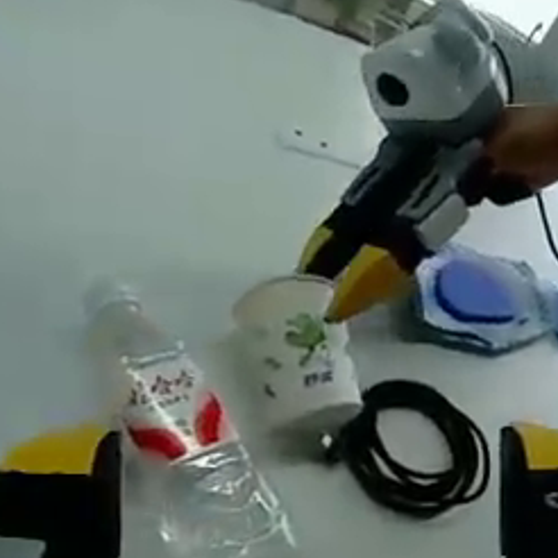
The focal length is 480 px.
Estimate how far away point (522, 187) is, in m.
0.309
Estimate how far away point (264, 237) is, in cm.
40.5
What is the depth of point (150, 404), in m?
0.194
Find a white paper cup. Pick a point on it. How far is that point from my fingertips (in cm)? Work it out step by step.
Where the fingertips would meet: pixel (300, 409), depth ≈ 12.4 cm
White paper cup: pixel (293, 352), depth ≈ 25.5 cm
Forward = object depth - fingertip depth = 25.5 - 12.4 = 13.1 cm
Right of the fingertips ≈ -0.6 cm
Down from the fingertips ≈ 1.9 cm
Distance = √(forward² + right² + down²) = √(13.1² + (-0.6)² + 1.9²) = 13.3 cm
